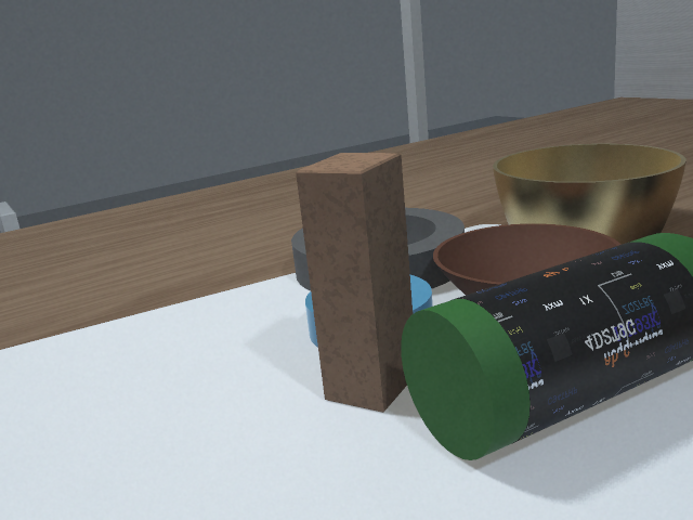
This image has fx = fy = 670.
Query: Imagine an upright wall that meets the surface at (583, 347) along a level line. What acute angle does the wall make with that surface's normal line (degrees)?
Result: approximately 65 degrees
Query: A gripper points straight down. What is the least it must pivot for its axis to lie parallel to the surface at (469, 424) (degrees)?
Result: approximately 0 degrees
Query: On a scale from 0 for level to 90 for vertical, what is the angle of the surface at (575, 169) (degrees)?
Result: approximately 77 degrees
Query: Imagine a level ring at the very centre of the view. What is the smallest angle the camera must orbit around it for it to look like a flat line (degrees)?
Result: approximately 19 degrees
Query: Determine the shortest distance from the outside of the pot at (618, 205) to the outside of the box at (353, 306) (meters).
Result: approximately 0.162 m
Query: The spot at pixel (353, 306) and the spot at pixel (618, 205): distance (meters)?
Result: approximately 0.215 m
